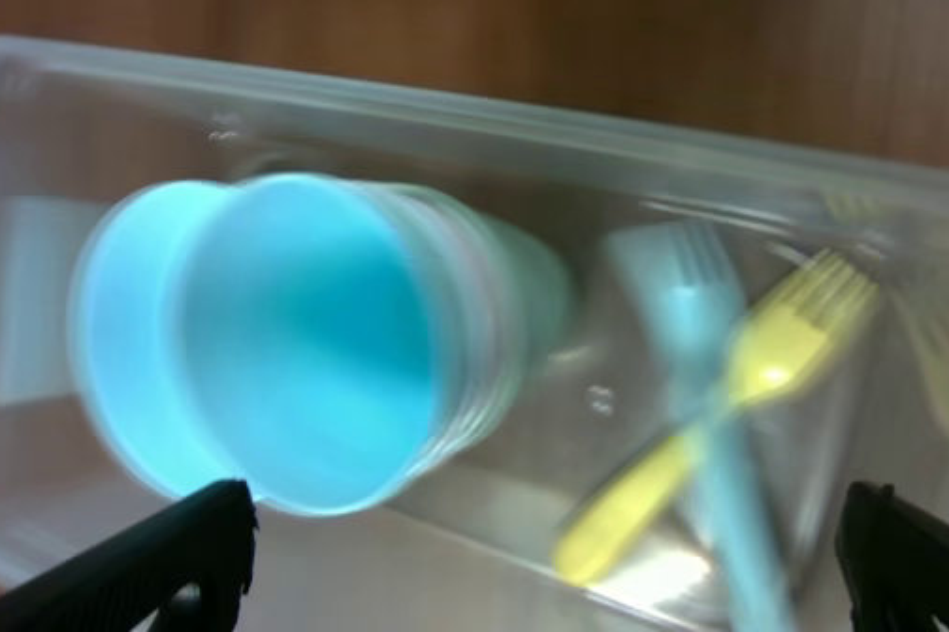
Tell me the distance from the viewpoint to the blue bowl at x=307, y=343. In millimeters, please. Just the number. 162
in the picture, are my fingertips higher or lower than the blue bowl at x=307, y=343 lower
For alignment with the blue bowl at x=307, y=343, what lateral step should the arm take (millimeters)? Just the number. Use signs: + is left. 63
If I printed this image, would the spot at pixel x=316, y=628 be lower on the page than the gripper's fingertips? yes
